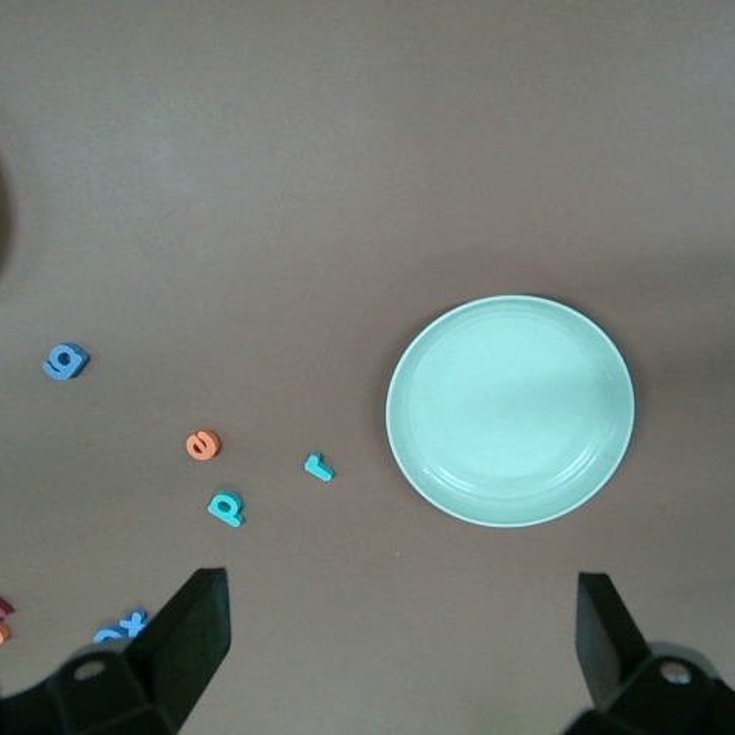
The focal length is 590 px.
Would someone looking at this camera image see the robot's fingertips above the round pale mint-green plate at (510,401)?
No.
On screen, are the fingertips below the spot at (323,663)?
No.
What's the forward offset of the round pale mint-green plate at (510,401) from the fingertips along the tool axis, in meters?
~0.332m.
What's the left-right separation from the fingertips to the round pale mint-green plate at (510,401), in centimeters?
Right by 6.6cm.
